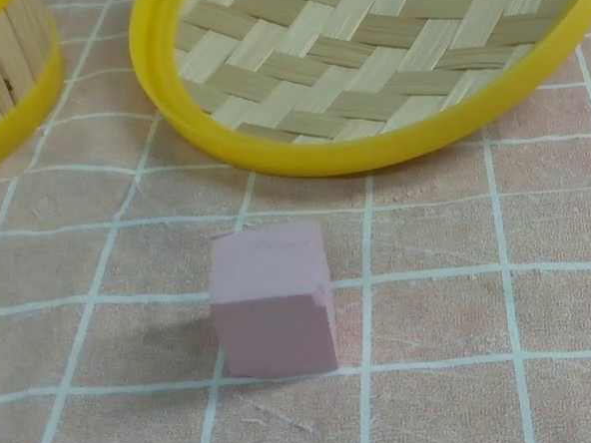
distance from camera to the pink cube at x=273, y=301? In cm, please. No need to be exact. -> 27 cm
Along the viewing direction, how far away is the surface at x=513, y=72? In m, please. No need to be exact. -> 0.34 m
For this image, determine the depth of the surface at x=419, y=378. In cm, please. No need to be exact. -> 28 cm
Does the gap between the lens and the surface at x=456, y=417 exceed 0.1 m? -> Yes
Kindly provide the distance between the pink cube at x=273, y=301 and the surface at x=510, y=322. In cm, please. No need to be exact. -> 8 cm
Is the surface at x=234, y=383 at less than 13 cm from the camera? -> No
